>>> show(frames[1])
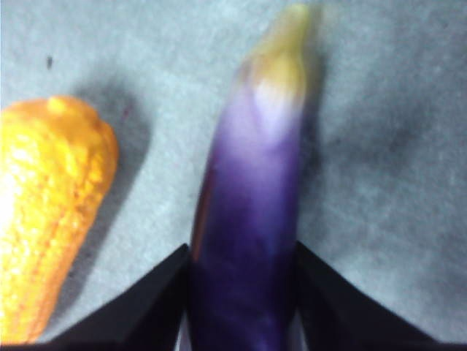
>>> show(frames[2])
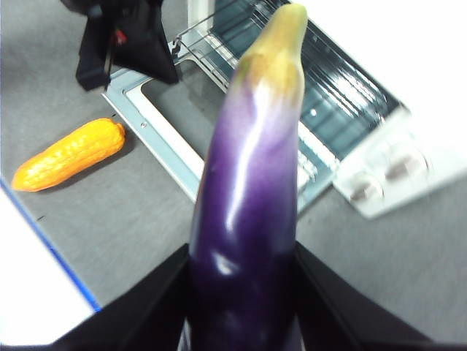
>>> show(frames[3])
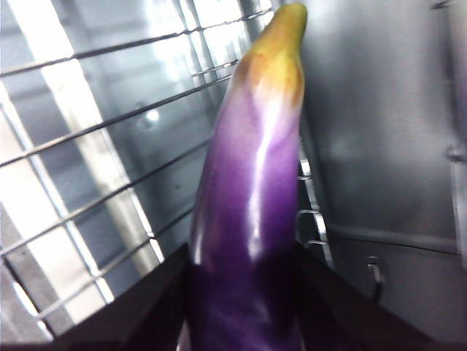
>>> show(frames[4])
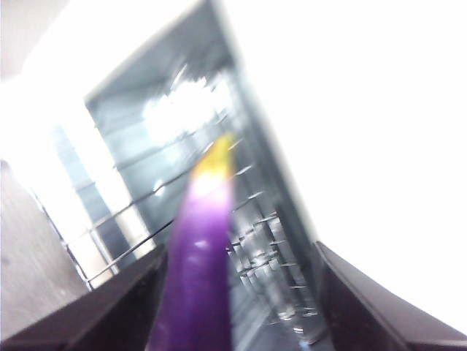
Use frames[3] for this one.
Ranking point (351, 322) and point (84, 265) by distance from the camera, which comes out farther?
Point (84, 265).
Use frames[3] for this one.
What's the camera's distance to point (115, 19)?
7.5 in.
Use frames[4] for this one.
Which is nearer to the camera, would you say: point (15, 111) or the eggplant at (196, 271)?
The eggplant at (196, 271).
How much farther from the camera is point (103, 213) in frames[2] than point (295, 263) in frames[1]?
11.8 in.
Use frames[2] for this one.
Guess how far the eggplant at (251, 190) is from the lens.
3.5 in.
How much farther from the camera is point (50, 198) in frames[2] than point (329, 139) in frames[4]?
8.7 in.
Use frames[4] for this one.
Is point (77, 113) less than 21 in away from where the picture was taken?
Yes.
